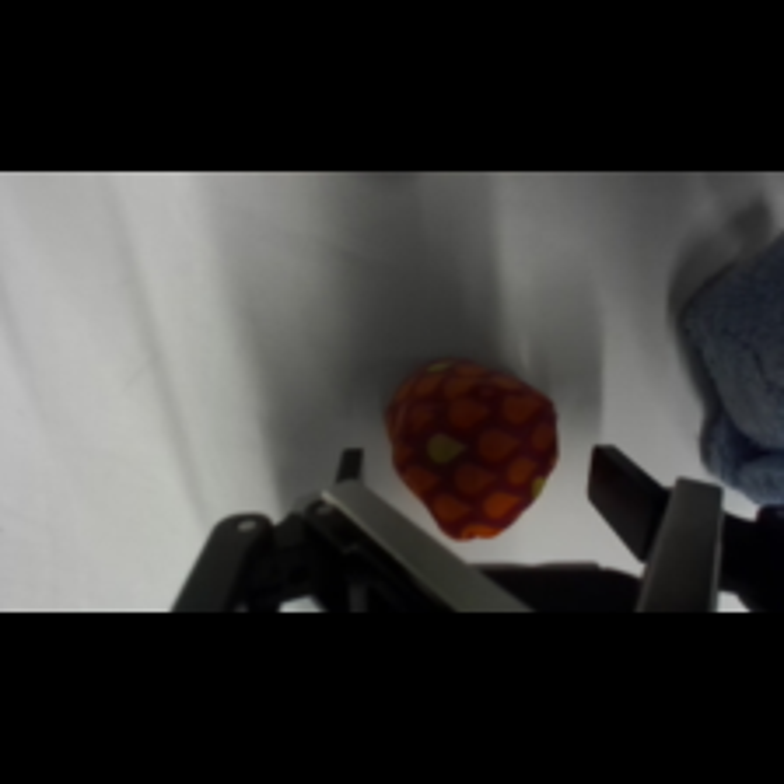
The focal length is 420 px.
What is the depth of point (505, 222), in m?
0.176
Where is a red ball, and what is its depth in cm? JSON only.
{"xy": [474, 449], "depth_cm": 15.6}
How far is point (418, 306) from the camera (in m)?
0.183
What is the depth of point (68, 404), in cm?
18.7
